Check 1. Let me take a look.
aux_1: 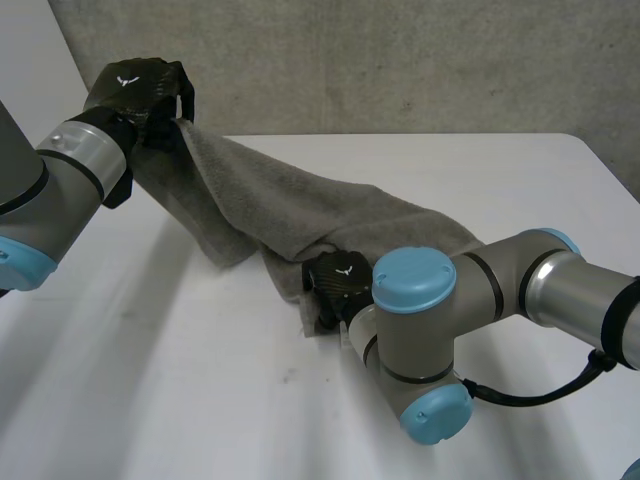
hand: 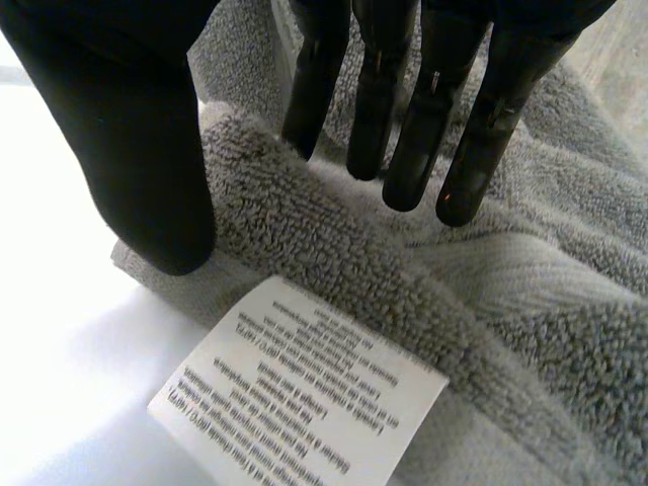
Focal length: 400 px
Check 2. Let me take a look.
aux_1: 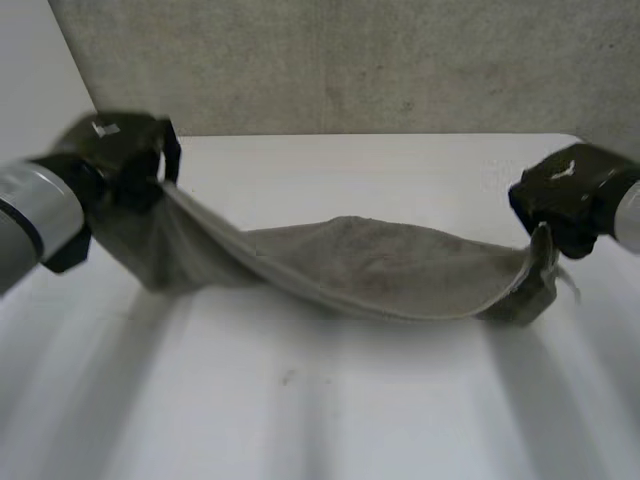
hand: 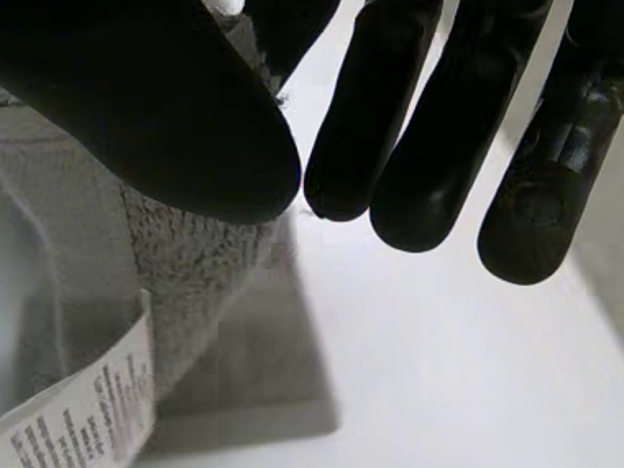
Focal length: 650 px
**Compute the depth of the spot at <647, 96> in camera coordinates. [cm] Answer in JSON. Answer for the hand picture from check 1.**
{"result_cm": 49.4}

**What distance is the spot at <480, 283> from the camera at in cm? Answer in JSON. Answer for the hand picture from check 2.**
{"result_cm": 57.2}

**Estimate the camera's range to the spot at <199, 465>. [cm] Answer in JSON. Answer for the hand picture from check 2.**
{"result_cm": 36.0}

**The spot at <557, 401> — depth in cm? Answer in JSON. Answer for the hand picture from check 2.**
{"result_cm": 58.6}

